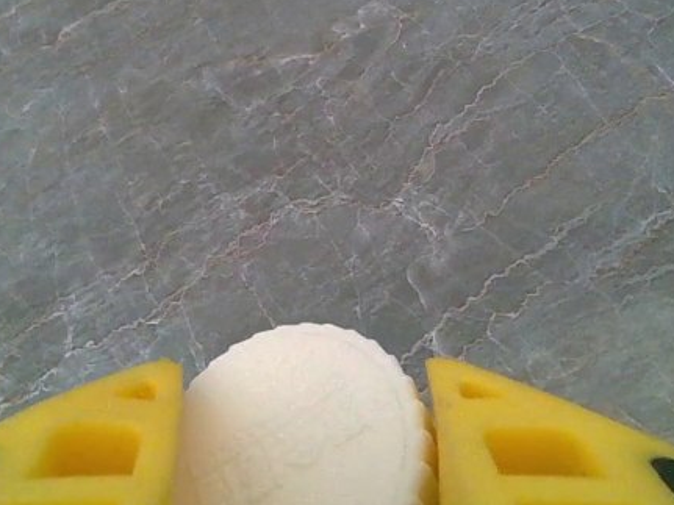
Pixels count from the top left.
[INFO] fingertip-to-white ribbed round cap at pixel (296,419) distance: 1.0 centimeters.
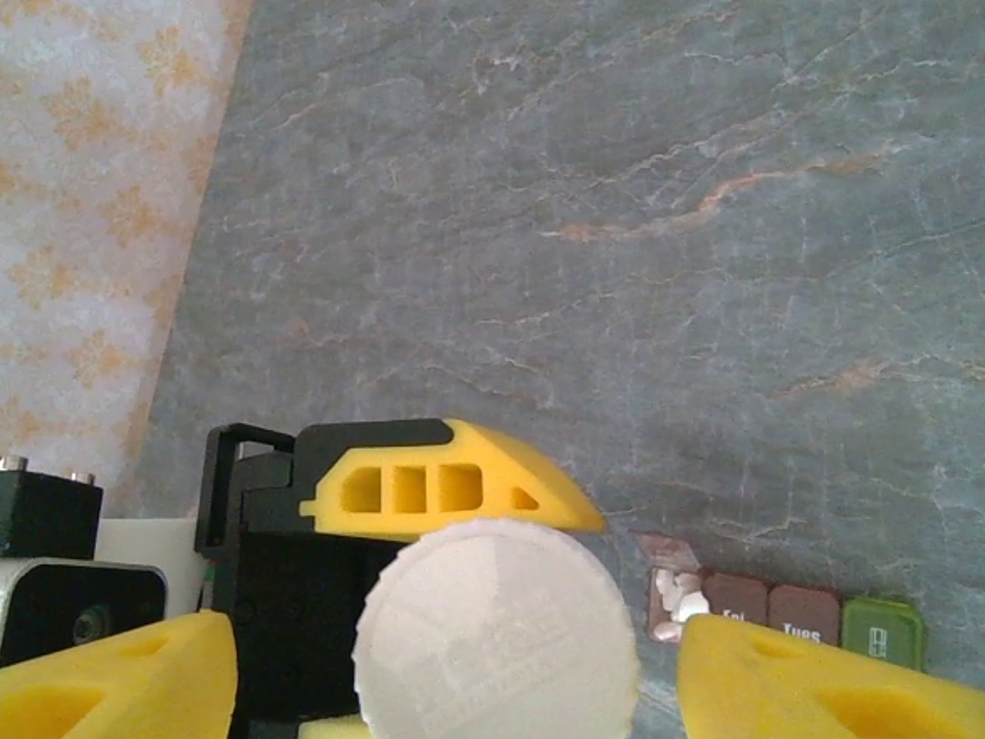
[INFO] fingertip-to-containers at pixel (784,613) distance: 25.4 centimeters.
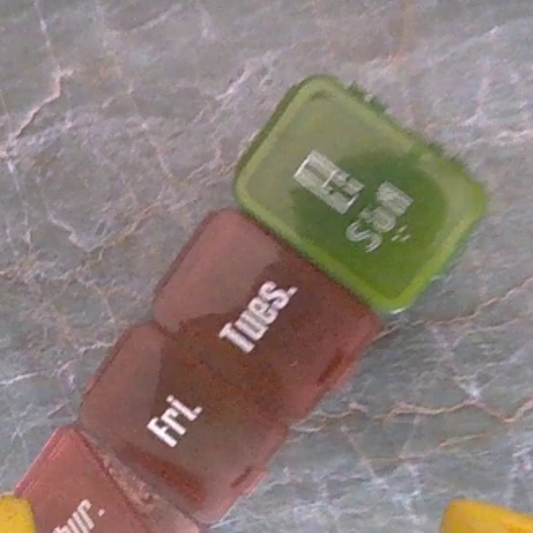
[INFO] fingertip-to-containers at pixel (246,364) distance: 3.7 centimeters.
